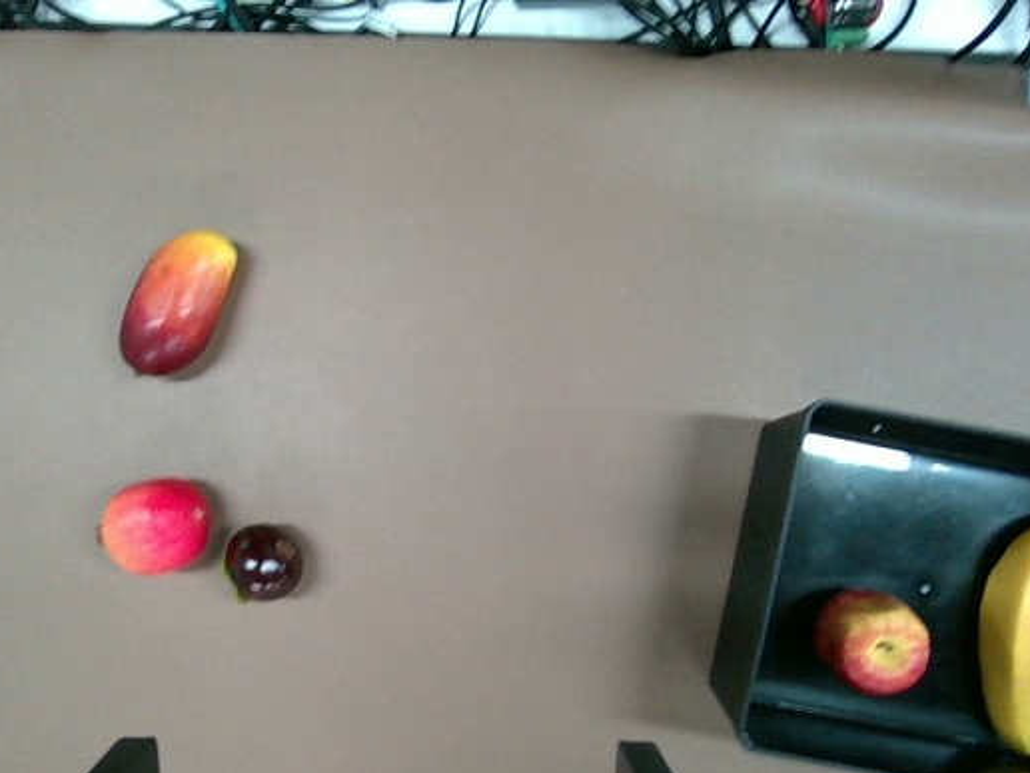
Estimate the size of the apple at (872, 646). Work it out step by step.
Actual size: about 7.3 cm
Opposite edges: (872, 592), (872, 694)
Size in the image = 694 - 592 = 102 px
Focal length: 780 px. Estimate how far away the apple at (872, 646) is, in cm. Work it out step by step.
Depth = focal length * actual size / size in the image = 780 * 7.3 / 102 = 55.8 cm
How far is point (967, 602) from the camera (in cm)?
60.7
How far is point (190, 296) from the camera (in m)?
0.573
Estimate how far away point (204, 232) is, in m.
0.587
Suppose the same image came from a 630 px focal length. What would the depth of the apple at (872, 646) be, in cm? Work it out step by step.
Depth = focal length * actual size / size in the image = 630 * 7.3 / 102 = 45.1 cm
